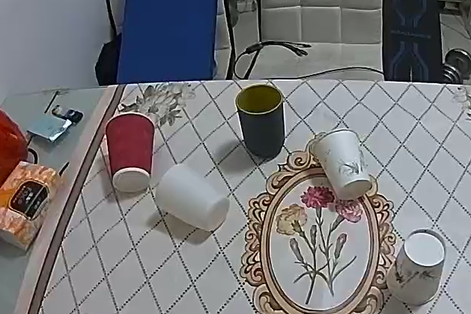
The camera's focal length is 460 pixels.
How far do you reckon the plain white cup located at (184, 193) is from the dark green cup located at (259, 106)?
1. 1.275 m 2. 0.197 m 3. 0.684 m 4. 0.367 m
2
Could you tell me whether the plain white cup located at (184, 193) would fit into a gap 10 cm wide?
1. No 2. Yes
2
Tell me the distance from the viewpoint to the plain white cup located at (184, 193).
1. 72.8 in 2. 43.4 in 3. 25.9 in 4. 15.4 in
3
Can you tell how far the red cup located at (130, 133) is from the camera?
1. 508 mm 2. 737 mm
2
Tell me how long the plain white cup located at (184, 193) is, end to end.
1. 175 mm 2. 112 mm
2
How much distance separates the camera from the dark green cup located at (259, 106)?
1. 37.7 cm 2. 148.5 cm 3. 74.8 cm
3
